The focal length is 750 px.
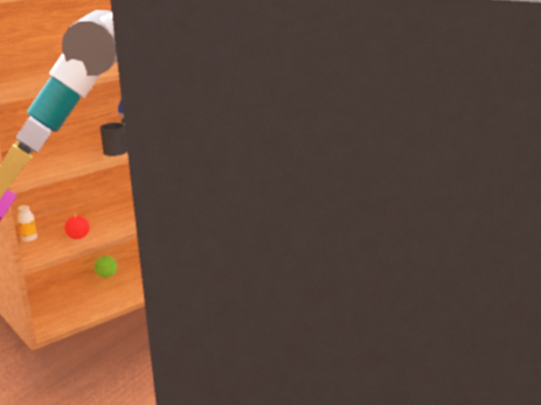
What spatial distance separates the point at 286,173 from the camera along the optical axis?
0.617 m

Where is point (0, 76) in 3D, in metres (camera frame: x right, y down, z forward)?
(-0.722, -0.337, 1.974)

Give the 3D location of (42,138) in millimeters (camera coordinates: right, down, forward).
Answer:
(-292, -82, 947)

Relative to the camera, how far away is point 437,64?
506mm

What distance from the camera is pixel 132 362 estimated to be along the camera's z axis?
1983 millimetres

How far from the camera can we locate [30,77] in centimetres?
195.0

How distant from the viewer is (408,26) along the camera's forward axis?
50.9 centimetres

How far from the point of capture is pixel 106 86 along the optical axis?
7.435 ft

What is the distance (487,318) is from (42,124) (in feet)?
2.120

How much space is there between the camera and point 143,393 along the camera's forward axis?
6.099 feet

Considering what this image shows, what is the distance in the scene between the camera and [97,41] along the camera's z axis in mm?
952

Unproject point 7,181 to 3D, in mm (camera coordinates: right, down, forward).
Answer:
(-333, -27, 933)

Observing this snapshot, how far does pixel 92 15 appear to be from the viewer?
97.6 cm
